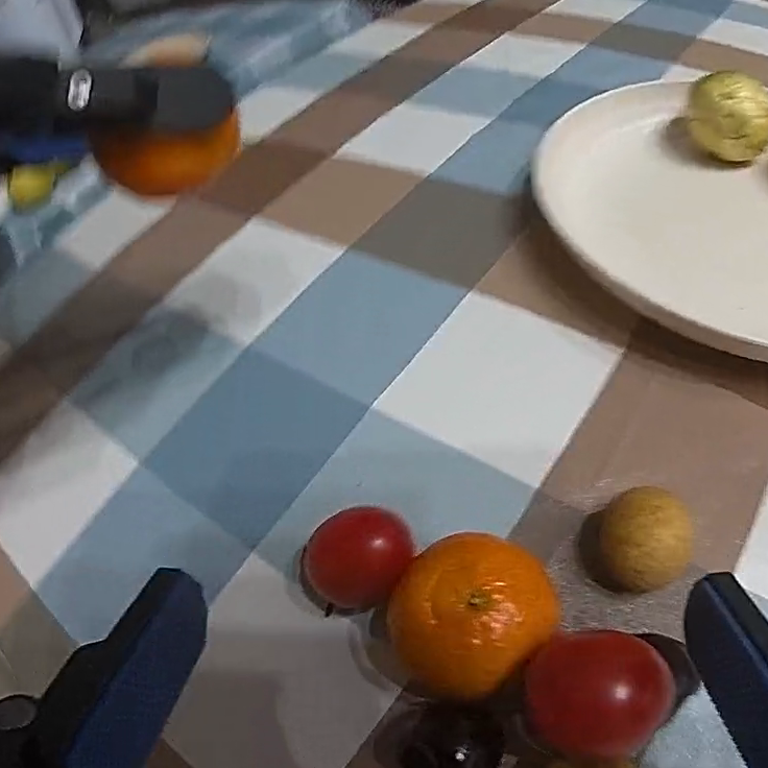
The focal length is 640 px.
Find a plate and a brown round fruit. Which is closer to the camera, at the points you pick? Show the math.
Plate: at (729, 256), depth ≈ 25.1 cm
Brown round fruit: at (643, 525), depth ≈ 16.0 cm
Compare the depths: 16.0 < 25.1
Answer: brown round fruit
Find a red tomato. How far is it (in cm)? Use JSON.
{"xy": [597, 690], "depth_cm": 11.7}
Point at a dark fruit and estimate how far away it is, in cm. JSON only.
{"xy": [452, 756], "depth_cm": 13.2}
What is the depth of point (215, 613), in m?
0.19
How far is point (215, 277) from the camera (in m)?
0.29
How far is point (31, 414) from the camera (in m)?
0.26
